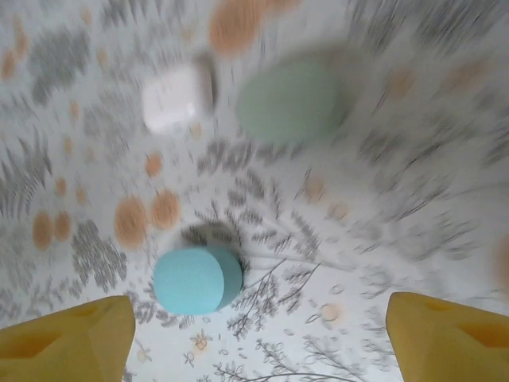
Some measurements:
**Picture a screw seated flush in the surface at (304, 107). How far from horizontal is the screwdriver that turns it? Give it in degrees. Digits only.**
85

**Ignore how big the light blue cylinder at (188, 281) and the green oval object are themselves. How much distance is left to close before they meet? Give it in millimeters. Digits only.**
69

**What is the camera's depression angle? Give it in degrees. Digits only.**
58

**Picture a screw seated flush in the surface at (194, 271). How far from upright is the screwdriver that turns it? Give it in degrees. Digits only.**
1

